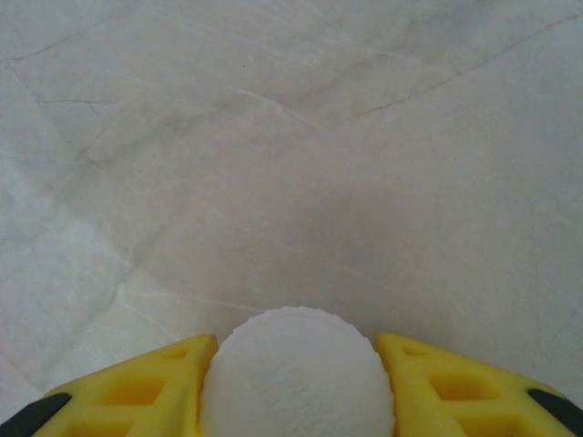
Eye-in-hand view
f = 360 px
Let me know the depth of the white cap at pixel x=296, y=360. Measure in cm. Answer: 7.6 cm
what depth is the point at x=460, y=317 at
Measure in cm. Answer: 9.2 cm
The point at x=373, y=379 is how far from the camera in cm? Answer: 7.6 cm
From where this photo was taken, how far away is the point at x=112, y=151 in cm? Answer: 10.7 cm
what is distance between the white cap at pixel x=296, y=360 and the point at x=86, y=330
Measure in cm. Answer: 7.0 cm
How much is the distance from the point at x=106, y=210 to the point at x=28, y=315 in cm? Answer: 4.2 cm
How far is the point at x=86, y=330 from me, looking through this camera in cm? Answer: 10.7 cm
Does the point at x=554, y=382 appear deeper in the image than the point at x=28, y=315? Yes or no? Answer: no
